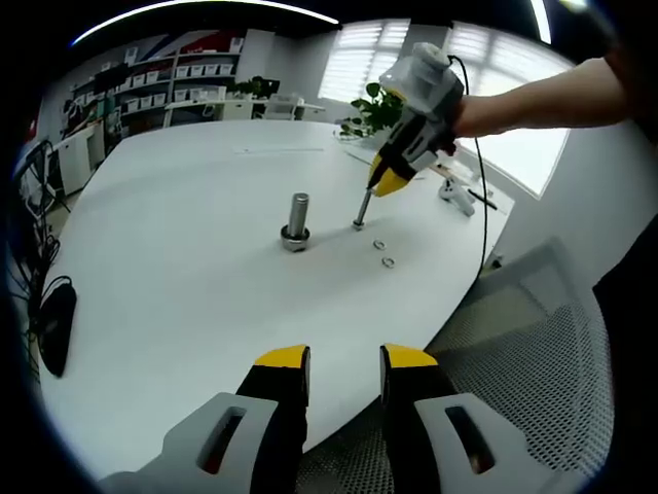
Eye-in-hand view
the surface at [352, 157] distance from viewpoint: 669mm
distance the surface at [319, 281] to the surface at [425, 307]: 131mm
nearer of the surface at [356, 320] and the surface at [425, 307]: the surface at [356, 320]
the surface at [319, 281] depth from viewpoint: 235mm
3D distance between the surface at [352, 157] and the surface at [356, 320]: 592mm
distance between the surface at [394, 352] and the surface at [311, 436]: 100mm
